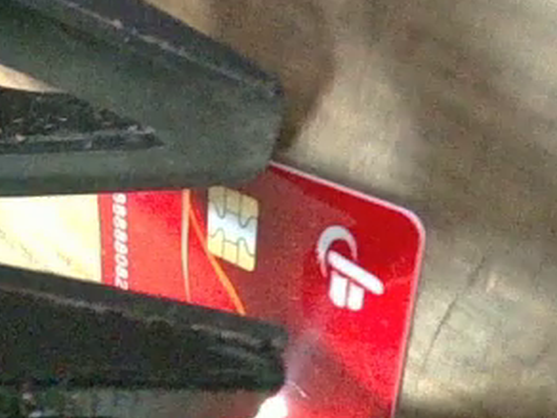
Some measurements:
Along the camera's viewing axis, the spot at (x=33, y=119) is 0.091 metres out.
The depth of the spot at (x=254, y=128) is 0.082 metres.
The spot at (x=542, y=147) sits 0.072 metres from the camera.
